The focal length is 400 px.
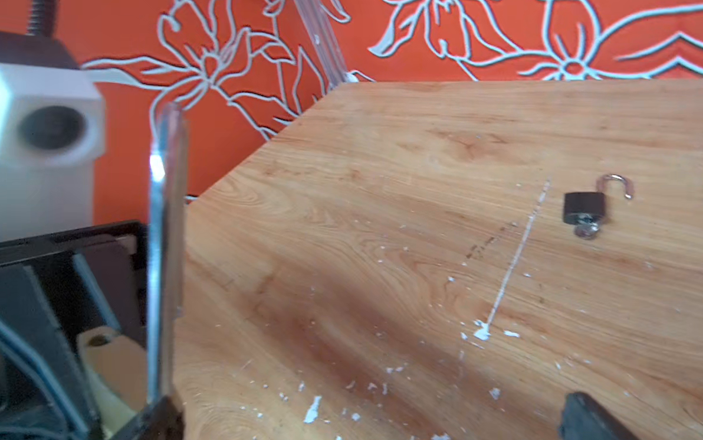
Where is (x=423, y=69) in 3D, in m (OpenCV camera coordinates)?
(0.135, -0.262, 0.708)

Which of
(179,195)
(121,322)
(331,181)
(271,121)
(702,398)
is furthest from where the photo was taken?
(271,121)

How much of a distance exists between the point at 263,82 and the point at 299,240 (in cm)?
43.1

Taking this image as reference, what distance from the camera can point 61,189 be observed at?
182mm

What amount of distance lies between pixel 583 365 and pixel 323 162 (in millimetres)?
441

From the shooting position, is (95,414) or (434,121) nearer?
(95,414)

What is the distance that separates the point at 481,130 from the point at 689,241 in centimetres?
26.3

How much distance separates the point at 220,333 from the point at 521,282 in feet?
0.975

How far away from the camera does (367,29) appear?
2.453 ft

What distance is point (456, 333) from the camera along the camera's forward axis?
310 millimetres

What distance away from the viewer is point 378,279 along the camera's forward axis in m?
0.386

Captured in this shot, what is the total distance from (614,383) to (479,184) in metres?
0.225

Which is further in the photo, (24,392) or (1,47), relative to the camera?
(24,392)

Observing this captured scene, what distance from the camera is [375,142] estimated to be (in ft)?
1.941

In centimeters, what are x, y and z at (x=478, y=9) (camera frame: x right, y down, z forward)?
(19.0, -29.5, 56.0)

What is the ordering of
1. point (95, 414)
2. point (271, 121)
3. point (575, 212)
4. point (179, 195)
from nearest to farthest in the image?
point (179, 195) → point (95, 414) → point (575, 212) → point (271, 121)

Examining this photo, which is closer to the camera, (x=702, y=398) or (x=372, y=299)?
(x=702, y=398)

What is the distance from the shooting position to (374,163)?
54.6cm

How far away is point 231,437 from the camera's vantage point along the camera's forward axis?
33.0cm

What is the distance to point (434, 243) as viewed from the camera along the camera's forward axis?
0.389 metres

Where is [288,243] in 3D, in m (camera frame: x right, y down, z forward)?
(-0.075, 0.025, 0.493)

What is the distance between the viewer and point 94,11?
1.978ft

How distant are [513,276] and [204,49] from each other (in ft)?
2.129
